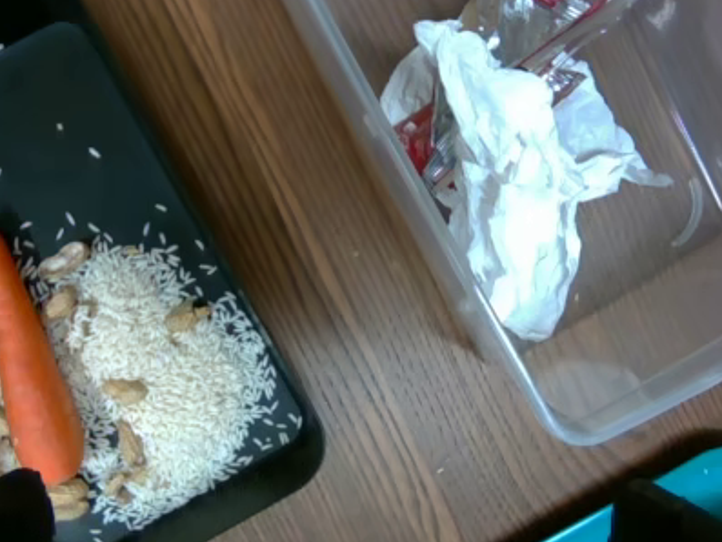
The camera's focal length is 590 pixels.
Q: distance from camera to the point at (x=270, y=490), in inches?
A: 11.9
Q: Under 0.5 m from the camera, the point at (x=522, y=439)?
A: yes
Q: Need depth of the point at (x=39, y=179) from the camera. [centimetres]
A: 29.2
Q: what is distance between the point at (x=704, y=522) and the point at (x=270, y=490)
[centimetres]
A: 25.6
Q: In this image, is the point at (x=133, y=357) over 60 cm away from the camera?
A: no
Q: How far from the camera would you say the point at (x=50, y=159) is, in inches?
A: 11.5
